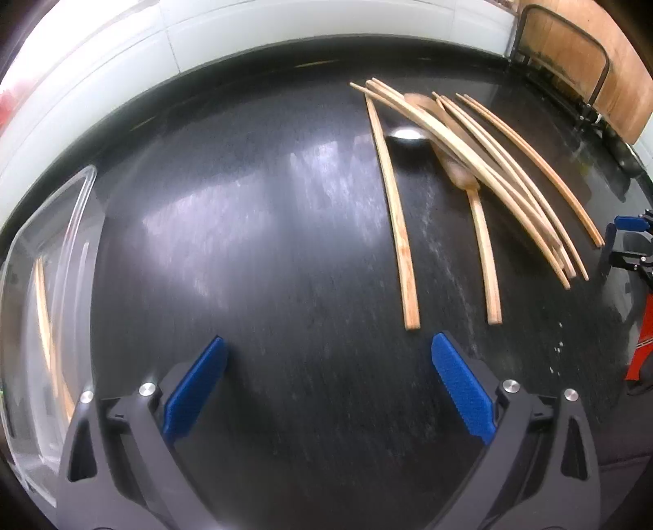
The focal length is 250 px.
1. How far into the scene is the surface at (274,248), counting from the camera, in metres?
0.139 metres.
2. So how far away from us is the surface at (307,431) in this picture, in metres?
0.098 metres.
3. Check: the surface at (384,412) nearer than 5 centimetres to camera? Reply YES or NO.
NO.
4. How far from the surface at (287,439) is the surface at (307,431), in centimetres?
1.1 centimetres.
